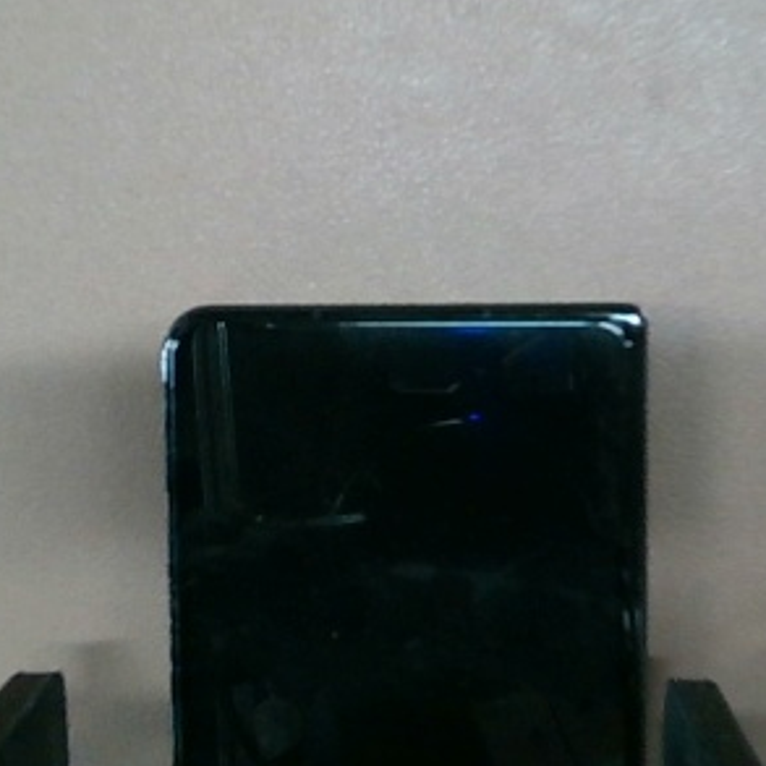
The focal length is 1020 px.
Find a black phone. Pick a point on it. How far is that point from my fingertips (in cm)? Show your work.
Where the fingertips would meet: pixel (368, 700), depth ≈ 16.4 cm
Black phone: pixel (409, 482), depth ≈ 14.6 cm
Ahead = object depth − fingertip depth = 14.6 − 16.4 = -1.8 cm
Right of the fingertips ≈ 0.7 cm
Down from the fingertips ≈ -3.9 cm
Distance = √(ahead² + right² + down²) = √((-1.8)² + 0.7² + (-3.9)²) = 4.4 cm
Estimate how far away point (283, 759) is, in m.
0.149
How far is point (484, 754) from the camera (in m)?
0.148
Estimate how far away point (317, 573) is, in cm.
14.7
